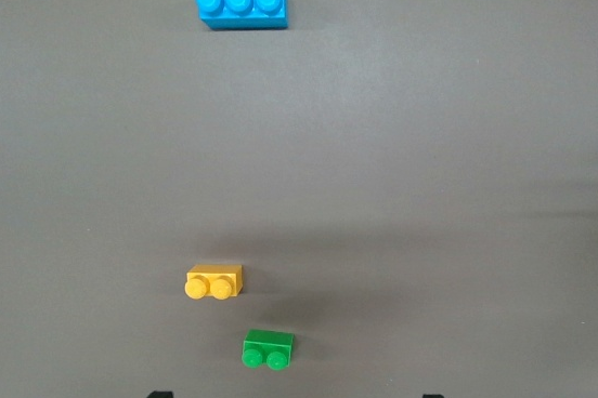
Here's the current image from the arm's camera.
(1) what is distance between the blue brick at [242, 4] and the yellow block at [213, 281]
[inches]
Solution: 12.6 inches or so.
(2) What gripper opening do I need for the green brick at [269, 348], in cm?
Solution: That'd be about 6.3 centimetres.
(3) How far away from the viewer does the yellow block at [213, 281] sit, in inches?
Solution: The camera is 20.9 inches from the yellow block at [213, 281].
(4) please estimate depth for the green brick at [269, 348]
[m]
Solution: Roughly 0.544 metres.
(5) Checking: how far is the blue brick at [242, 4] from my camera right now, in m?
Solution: Estimated at 0.447 metres.
